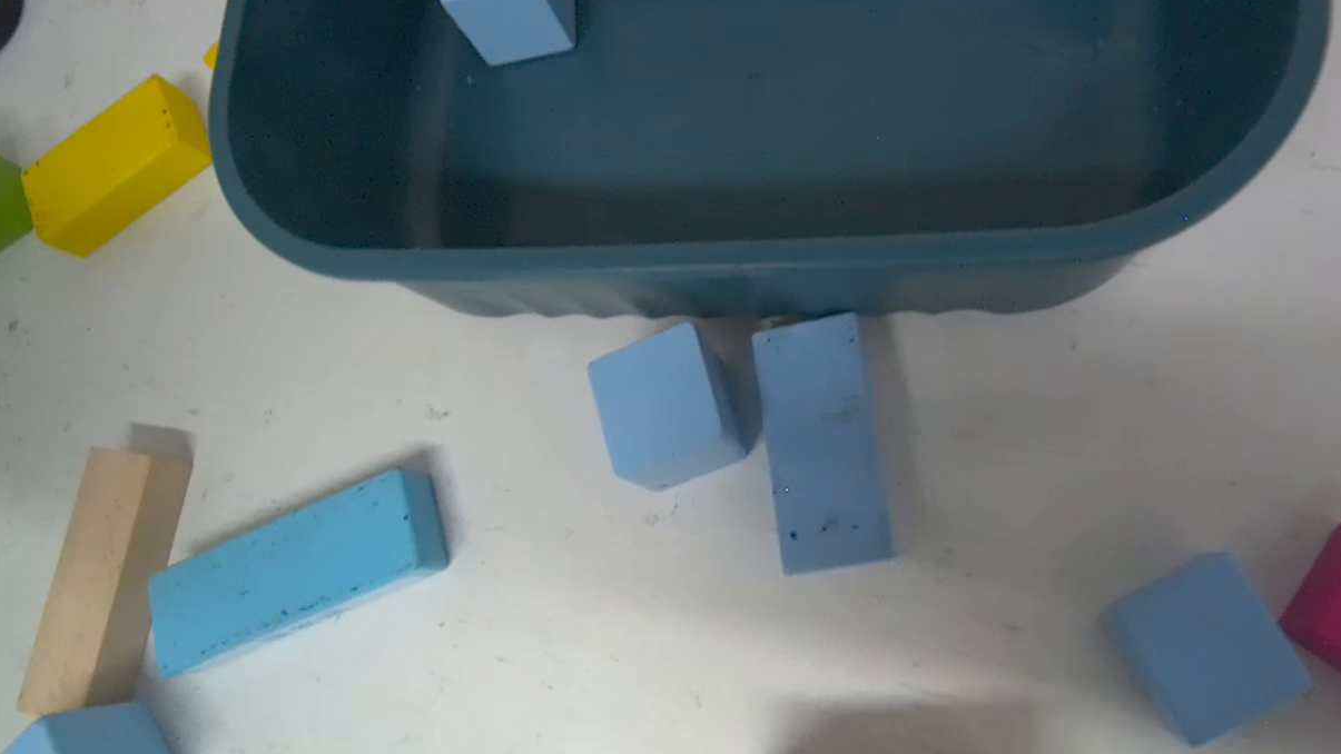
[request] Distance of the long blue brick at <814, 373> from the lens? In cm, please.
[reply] 20 centimeters.
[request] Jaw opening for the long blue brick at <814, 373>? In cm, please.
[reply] 3 centimeters.
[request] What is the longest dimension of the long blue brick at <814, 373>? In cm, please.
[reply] 6 centimeters.
